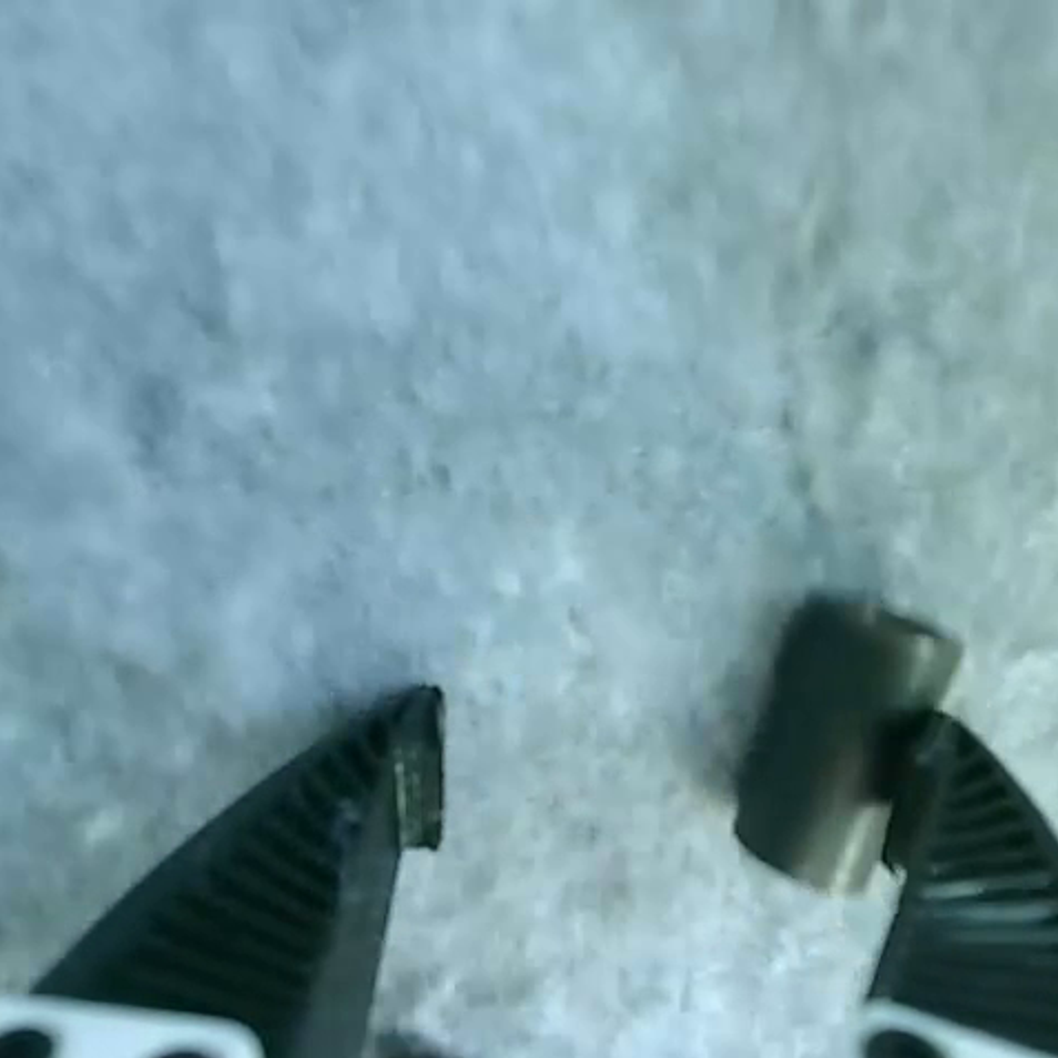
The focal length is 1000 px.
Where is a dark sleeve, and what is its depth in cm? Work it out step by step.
Location: (841, 744)
Edges: (784, 873), (885, 607)
Span in pixels = √((885 - 784)² + (873 - 607)²) = 285 px
Actual span ≈ 3.5 cm
Depth = focal length × actual span / span in pixels = 1000 × 3.5 / 285 = 12.3 cm
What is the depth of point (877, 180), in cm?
11.6
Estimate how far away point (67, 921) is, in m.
0.121
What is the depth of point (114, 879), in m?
0.121
